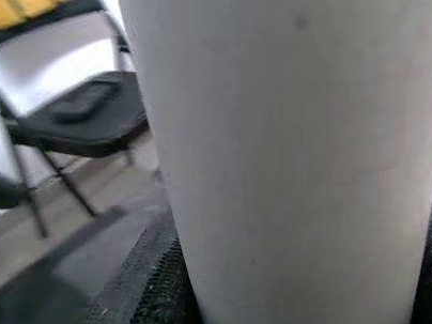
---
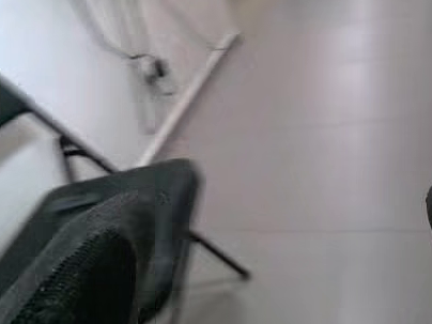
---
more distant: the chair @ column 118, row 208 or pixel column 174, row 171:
Pixel column 174, row 171.
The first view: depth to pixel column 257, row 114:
52 millimeters.
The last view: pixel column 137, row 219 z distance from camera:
93 millimeters.
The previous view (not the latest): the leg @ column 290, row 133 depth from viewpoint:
52 millimeters.
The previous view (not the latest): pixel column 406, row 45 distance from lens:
49 millimeters.
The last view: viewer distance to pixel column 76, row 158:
1216 millimeters.
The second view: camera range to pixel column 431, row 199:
97 millimeters.
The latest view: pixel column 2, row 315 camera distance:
65 millimeters.
